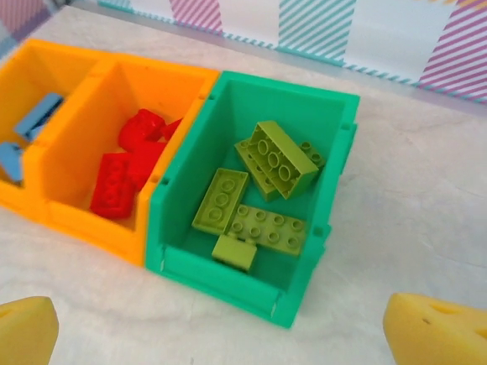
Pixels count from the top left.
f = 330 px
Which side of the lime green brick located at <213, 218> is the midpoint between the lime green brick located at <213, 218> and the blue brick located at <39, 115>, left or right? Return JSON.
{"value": "left"}

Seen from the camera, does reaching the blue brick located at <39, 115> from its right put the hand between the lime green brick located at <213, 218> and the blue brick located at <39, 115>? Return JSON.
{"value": "yes"}

